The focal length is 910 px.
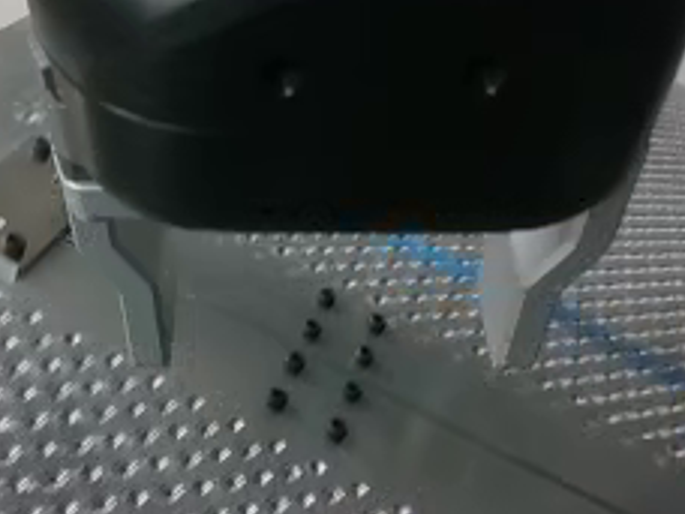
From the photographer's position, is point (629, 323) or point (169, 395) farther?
point (629, 323)

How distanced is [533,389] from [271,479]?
184 millimetres

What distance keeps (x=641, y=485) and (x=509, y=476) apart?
8.2cm

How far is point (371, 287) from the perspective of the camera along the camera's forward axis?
0.51m

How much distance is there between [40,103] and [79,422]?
0.770 ft

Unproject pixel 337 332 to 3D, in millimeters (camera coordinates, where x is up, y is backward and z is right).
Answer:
(-39, -468, -2)

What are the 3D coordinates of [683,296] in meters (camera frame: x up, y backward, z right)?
(-0.028, -0.659, 0.236)

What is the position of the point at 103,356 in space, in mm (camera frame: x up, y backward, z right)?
(-43, -386, -103)

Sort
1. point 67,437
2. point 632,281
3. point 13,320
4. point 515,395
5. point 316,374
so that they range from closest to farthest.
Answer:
point 67,437
point 13,320
point 316,374
point 515,395
point 632,281

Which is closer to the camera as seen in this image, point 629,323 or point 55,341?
point 55,341

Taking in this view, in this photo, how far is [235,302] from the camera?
452 millimetres

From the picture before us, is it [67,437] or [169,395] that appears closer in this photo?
[67,437]

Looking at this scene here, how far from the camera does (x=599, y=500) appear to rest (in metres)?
0.45

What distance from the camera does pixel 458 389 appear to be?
1.548 ft

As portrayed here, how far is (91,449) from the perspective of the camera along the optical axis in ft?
1.14

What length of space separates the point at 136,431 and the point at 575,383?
0.27m

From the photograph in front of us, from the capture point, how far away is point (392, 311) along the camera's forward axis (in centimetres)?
50.1

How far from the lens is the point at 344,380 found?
440 millimetres

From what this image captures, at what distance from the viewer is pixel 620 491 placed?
462 mm

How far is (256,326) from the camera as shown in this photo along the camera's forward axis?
0.45 meters

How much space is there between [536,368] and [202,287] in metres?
0.19

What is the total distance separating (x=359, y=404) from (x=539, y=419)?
0.349 feet

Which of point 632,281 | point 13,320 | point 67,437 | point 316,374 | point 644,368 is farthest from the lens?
point 632,281
